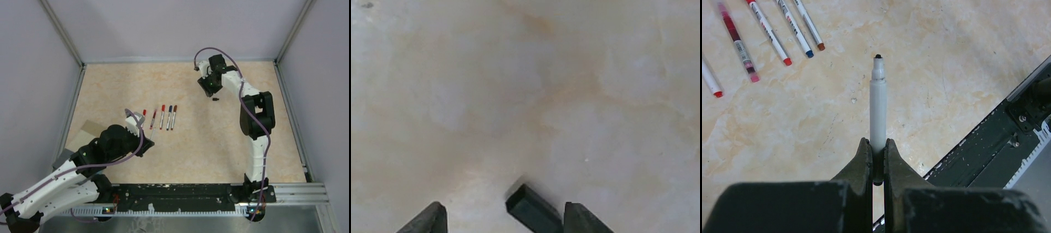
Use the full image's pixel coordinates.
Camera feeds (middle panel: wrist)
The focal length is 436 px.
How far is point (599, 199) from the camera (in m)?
0.209
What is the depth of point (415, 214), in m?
0.200
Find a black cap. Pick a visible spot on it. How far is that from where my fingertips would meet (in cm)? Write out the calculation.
Where the fingertips would meet: pixel (507, 202), depth ≈ 14.9 cm
Black cap: pixel (535, 211), depth ≈ 19.7 cm
Forward = object depth - fingertip depth = 19.7 - 14.9 = 4.8 cm
Right of the fingertips ≈ 1.2 cm
Down from the fingertips ≈ 1.1 cm
Straight-line distance = √(forward² + right² + down²) = √(4.8² + 1.2² + 1.1²) = 5.1 cm
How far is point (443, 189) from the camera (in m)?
0.198
